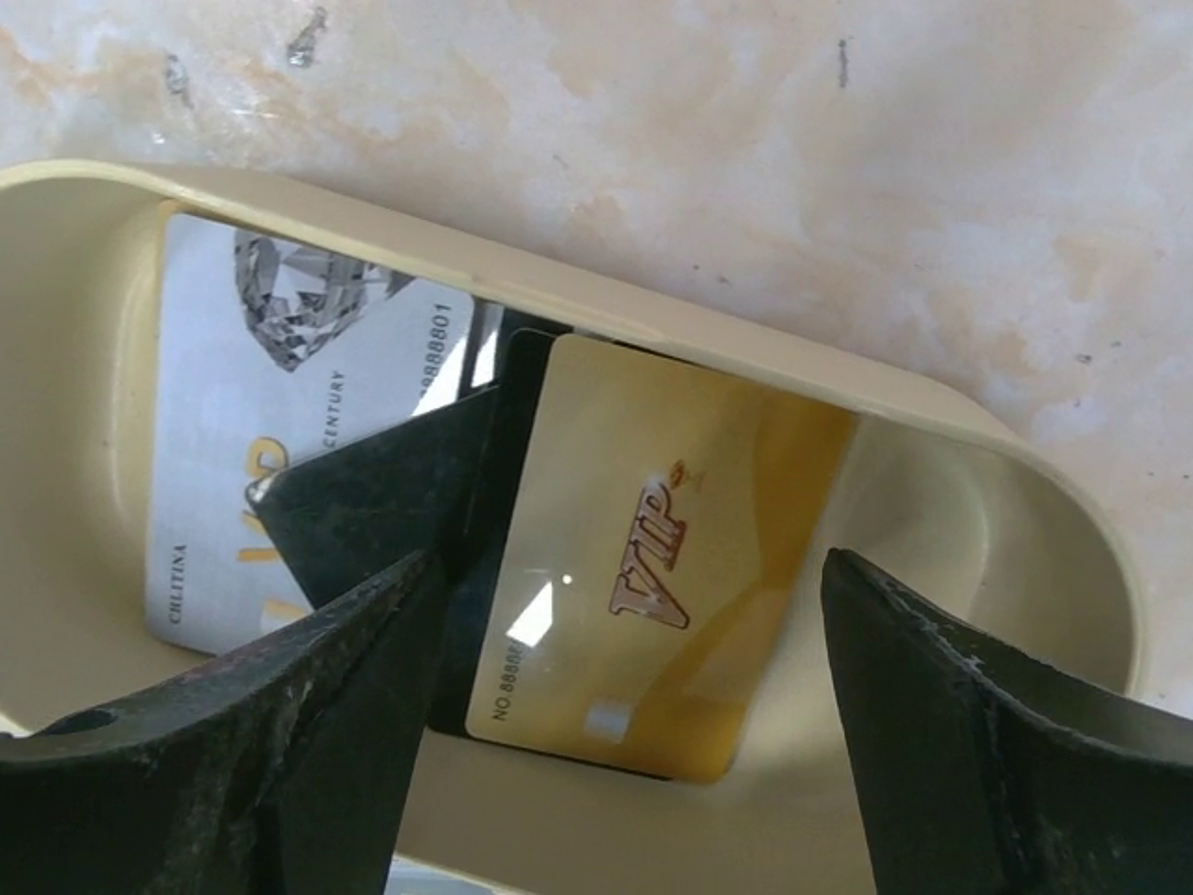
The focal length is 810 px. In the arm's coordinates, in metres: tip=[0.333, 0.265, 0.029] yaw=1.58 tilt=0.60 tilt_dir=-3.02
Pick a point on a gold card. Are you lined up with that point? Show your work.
Gold card: at (685, 457)
Spot straight below the gripper: (633, 564)
Error right in the picture ≈ 0.009 m
Error up in the picture ≈ 0.021 m
Picture right, in the arm's axes = (cos(yaw), sin(yaw)) = (cos(1.58), sin(1.58)) = (-0.009, 1.000)
Picture up, in the arm's axes = (-sin(yaw), cos(yaw)) = (-1.000, -0.009)
Move = error right × picture right + error up × picture up = 0.009 × (-0.009, 1.000) + 0.021 × (-1.000, -0.009) = (-0.021, 0.009) m
New position = tip + move = (0.333, 0.265) + (-0.021, 0.009) = (0.312, 0.274) m
Length of the move = √((-0.021)² + 0.009²) = 0.023 m
Lined up (within 0.02 m)? 0.023 ≥ 0.02, so no
